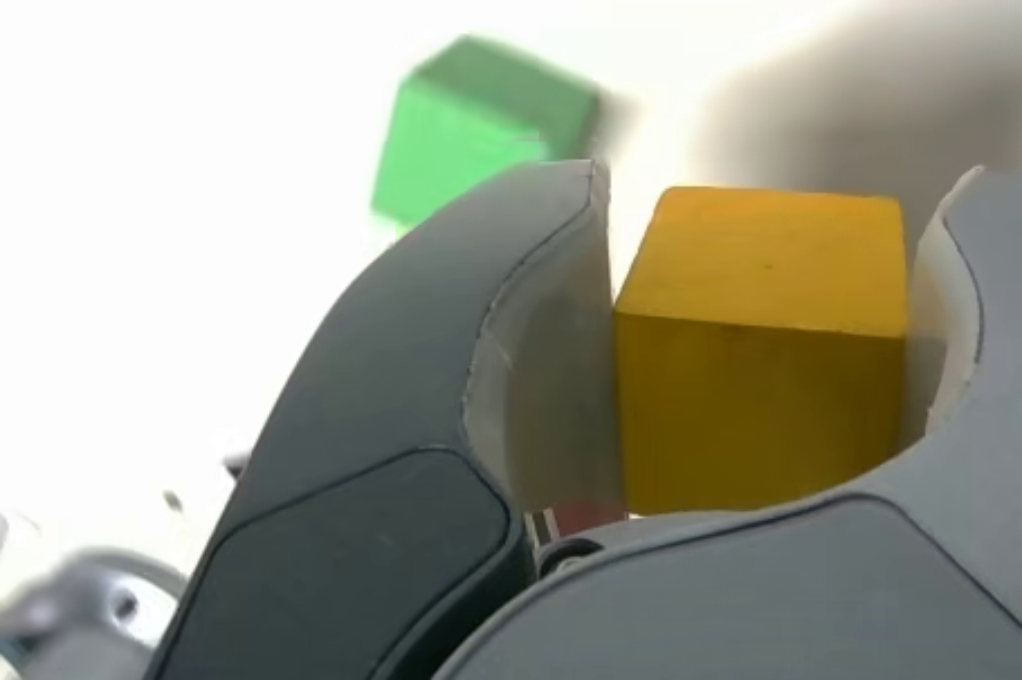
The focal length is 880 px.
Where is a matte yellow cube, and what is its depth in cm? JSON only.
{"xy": [762, 295], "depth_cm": 11.9}
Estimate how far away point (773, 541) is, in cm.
6.1
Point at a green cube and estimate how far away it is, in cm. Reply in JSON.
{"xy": [484, 108], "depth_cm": 20.4}
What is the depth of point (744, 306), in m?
0.118
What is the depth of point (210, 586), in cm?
6.6
